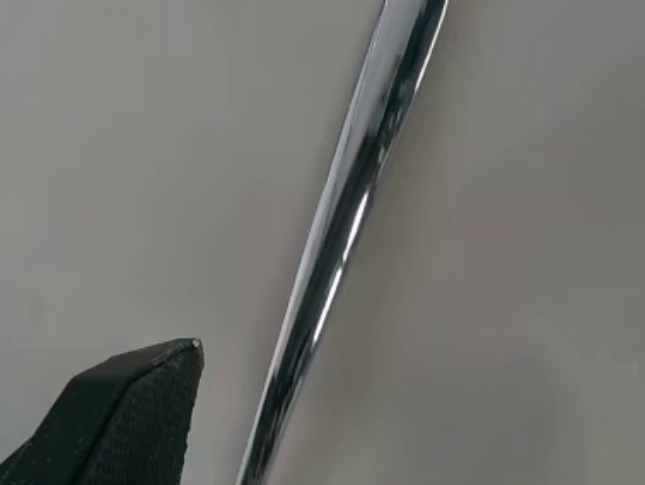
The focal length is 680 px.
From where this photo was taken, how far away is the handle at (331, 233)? 11.0 centimetres
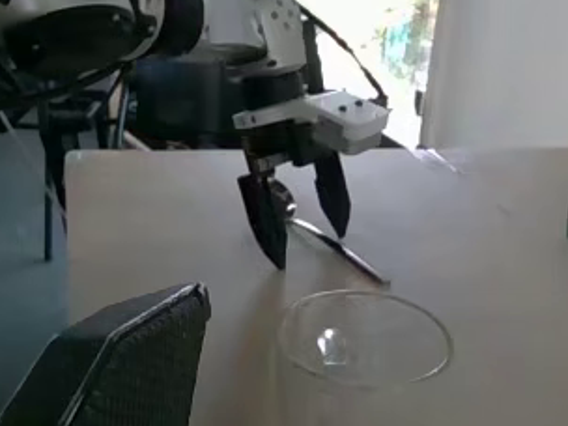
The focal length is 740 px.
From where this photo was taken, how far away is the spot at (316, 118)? 52.3 centimetres
